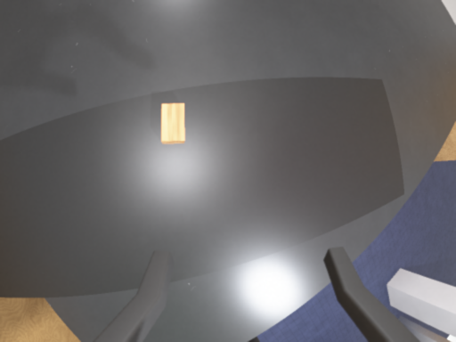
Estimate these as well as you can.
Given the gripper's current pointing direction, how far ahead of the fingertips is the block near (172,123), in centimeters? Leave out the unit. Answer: 13.7
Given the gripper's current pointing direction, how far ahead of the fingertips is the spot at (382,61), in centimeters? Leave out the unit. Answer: 30.3
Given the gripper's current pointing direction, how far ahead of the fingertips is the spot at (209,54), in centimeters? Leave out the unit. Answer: 20.7
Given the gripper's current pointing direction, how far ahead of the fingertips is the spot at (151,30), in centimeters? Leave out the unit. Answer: 21.0
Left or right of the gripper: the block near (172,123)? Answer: left
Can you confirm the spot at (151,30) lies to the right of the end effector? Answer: no
